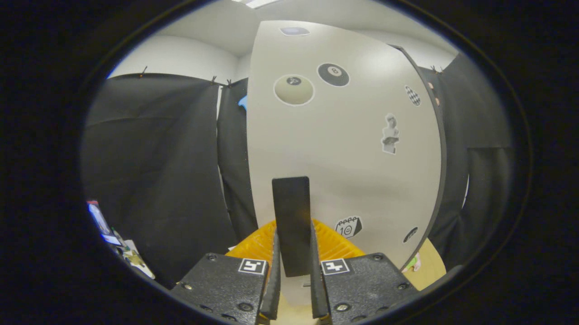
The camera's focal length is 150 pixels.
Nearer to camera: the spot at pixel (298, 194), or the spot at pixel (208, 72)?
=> the spot at pixel (298, 194)
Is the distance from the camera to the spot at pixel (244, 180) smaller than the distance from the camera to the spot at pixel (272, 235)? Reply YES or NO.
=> NO
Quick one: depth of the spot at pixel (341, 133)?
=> 6.6 inches
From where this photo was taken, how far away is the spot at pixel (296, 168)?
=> 6.3 inches
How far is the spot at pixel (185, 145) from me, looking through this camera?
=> 29.1 inches
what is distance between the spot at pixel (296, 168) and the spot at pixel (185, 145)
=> 36.1 inches
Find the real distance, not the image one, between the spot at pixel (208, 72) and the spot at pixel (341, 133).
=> 65.5 inches
